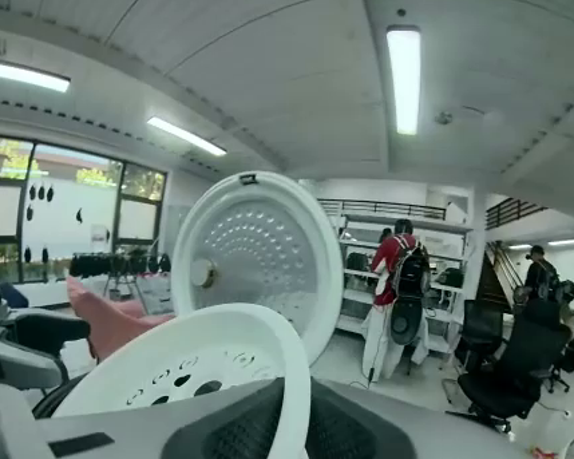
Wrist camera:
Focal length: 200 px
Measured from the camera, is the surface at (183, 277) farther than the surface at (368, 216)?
No
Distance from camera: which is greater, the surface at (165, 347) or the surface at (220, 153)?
The surface at (220, 153)
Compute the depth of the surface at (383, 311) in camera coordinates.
Around 166 cm
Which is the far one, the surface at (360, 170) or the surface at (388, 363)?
The surface at (360, 170)
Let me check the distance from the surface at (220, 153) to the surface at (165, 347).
Around 321 cm
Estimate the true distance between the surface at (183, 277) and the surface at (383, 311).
Around 187 cm
